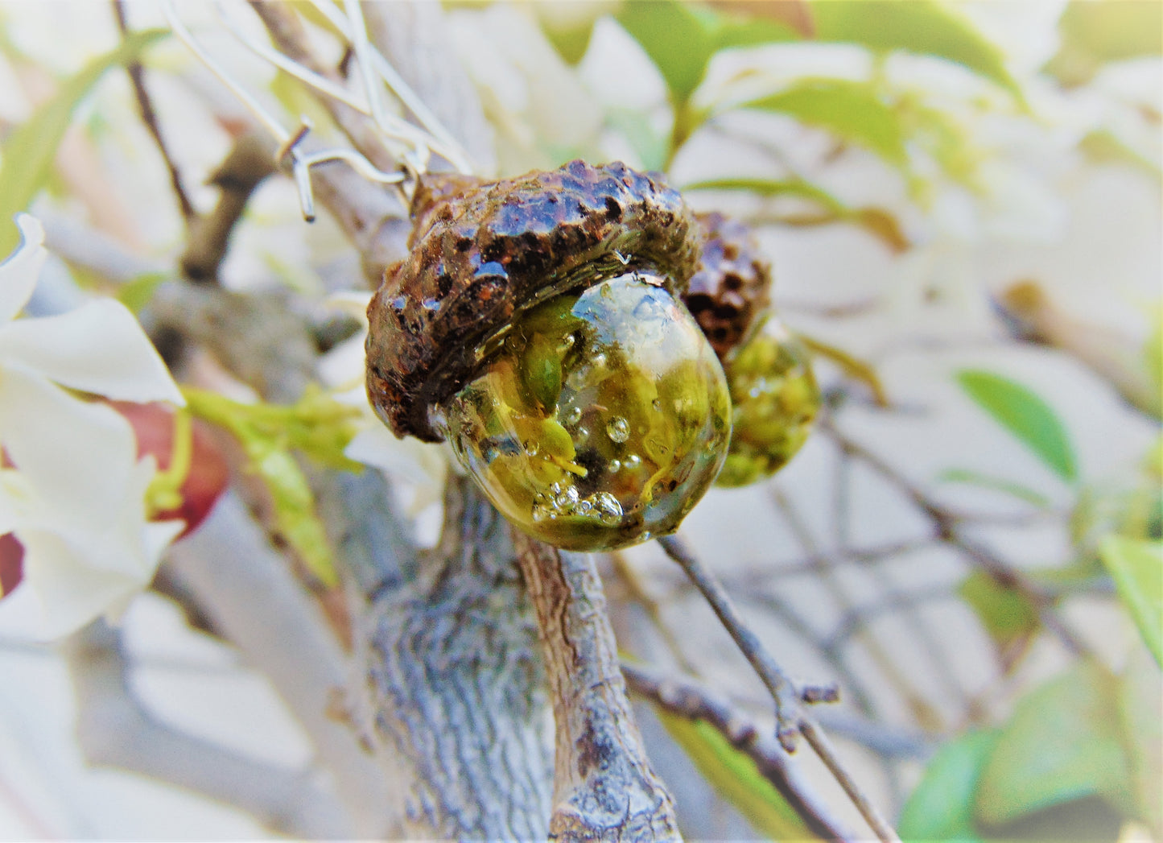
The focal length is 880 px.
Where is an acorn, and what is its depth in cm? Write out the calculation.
Pixel: (554, 349)
Opposite edges: (454, 178), (663, 534)
Apparent size = sqrt((663 - 454)^2 + (534 - 178)^2) = 413 px
Physical size: about 2.6 cm
Depth = focal length * physical size / apparent size = 880 * 2.6 / 413 = 5.5 cm
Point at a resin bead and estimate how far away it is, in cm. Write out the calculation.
Pixel: (595, 416)
Opposite edges: (481, 486), (710, 347)
Apparent size = sqrt((710 - 481)^2 + (486 - 347)^2) = 268 px
Physical size: about 1.7 cm
Depth = focal length * physical size / apparent size = 880 * 1.7 / 268 = 5.6 cm
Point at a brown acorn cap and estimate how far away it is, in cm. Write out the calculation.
Pixel: (509, 270)
Opposite edges: (369, 356), (660, 179)
Apparent size = sqrt((660 - 369)^2 + (356 - 179)^2) = 341 px
Physical size: about 2.1 cm
Depth = focal length * physical size / apparent size = 880 * 2.1 / 341 = 5.4 cm
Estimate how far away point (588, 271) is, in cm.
5.6
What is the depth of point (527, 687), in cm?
8.1
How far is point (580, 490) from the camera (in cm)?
5.4
